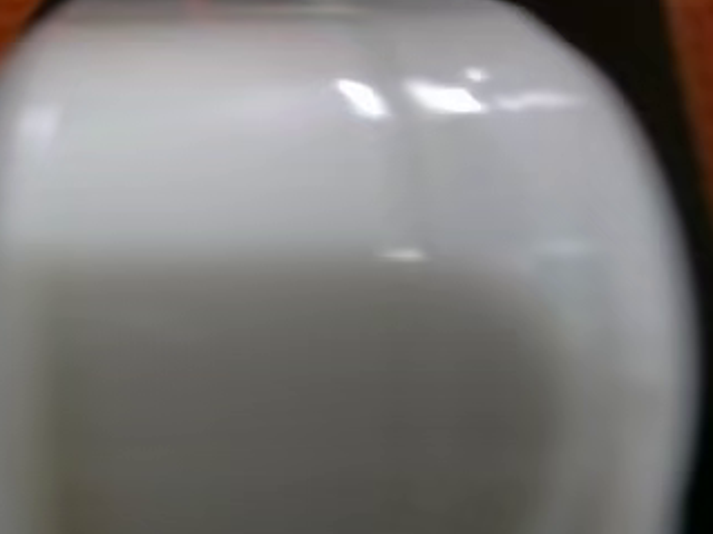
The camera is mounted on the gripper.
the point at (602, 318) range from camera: 5.8 cm
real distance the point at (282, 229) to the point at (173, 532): 2.0 cm
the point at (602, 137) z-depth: 6.2 cm
